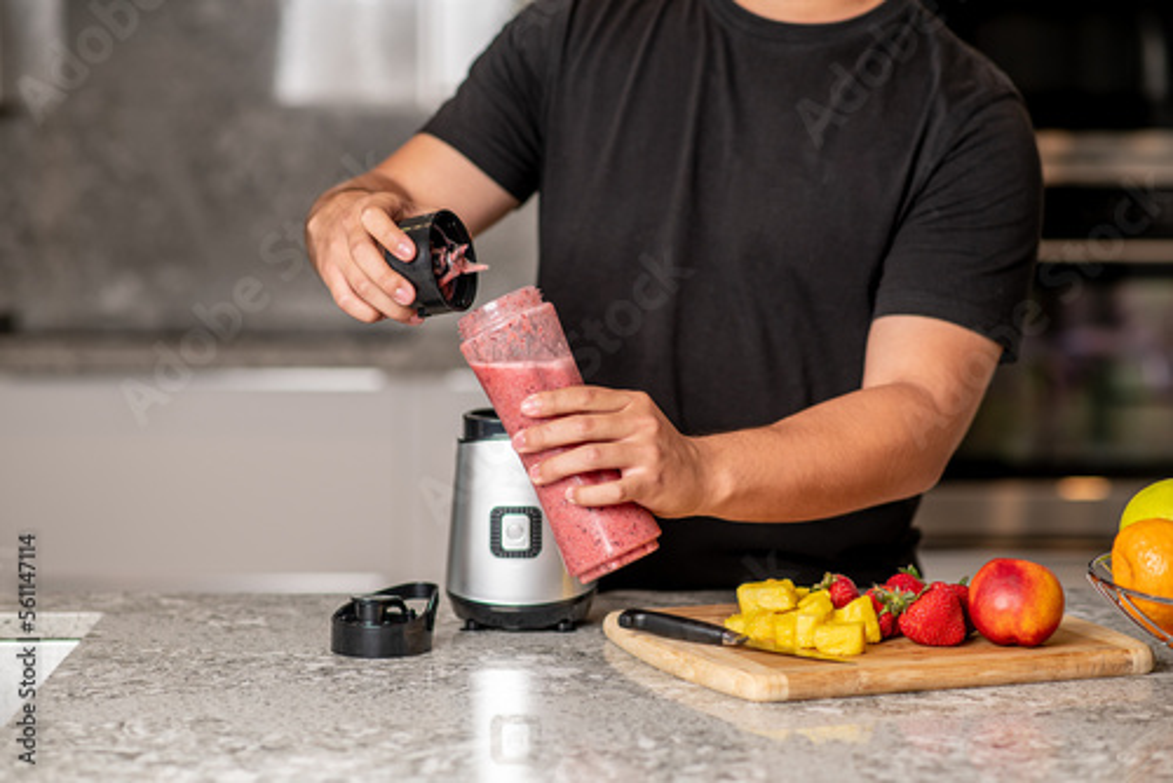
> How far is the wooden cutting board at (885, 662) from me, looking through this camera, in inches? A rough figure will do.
Roughly 60 inches
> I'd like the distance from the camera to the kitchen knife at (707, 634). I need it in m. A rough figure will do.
Roughly 1.57 meters
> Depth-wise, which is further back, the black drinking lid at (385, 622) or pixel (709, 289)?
Pixel (709, 289)
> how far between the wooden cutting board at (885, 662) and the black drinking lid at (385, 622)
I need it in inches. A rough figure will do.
Roughly 15 inches
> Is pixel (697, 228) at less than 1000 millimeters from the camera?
Nope
